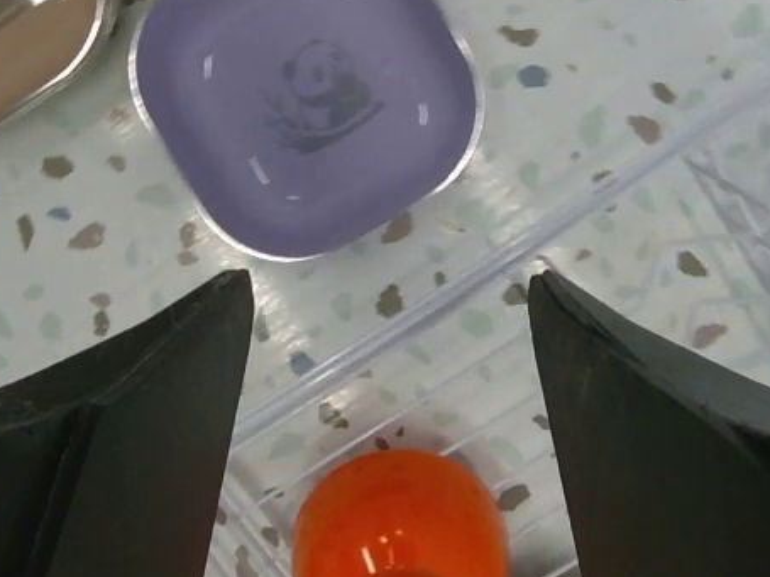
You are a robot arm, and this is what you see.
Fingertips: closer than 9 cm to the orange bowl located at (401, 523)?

Nope.

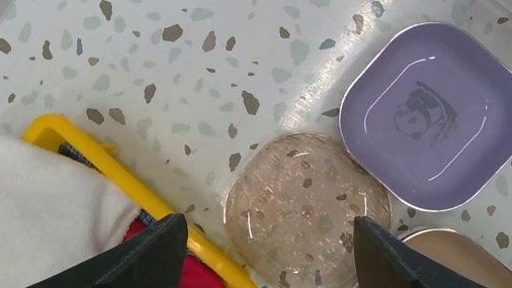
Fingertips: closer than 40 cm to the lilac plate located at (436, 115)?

Yep.

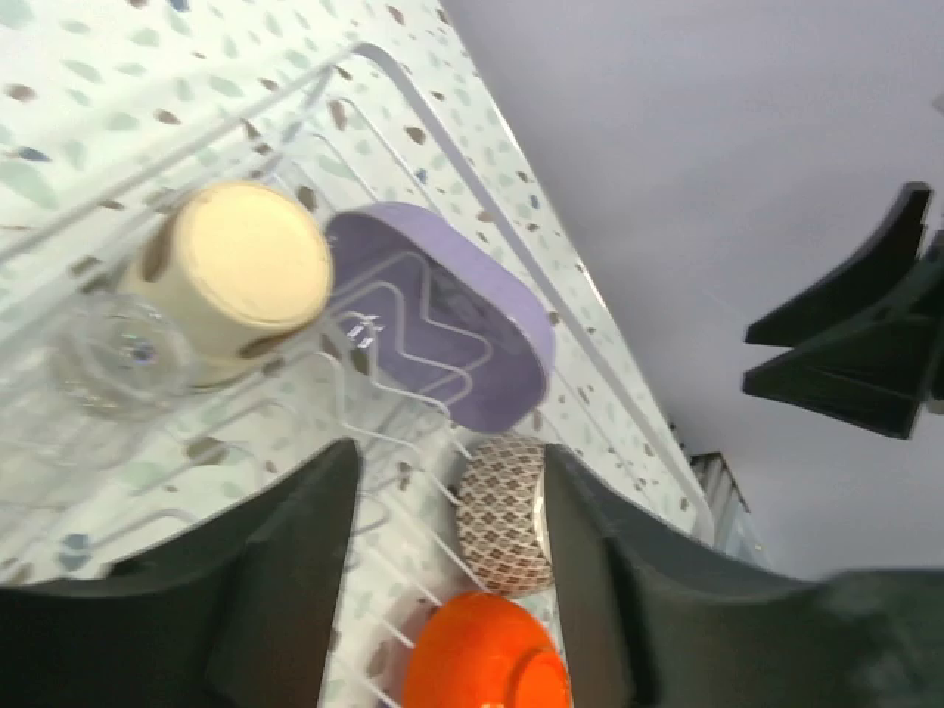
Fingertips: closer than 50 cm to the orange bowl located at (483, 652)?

Yep.

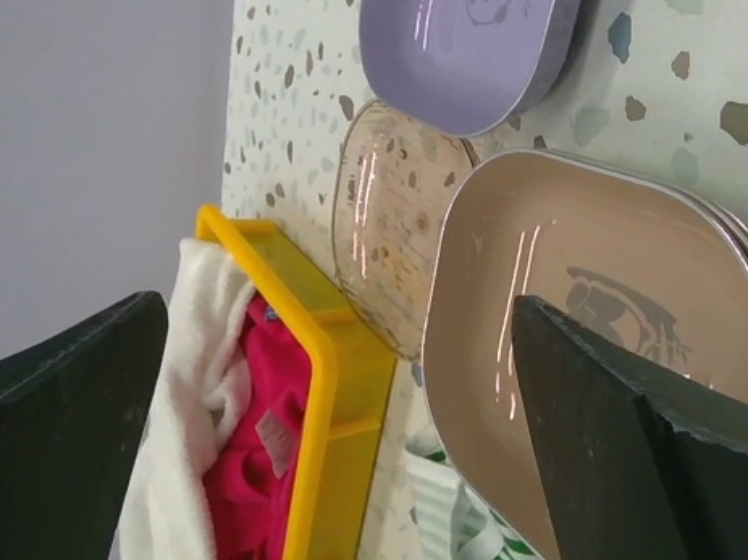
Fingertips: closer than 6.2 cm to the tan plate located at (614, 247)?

Nope.

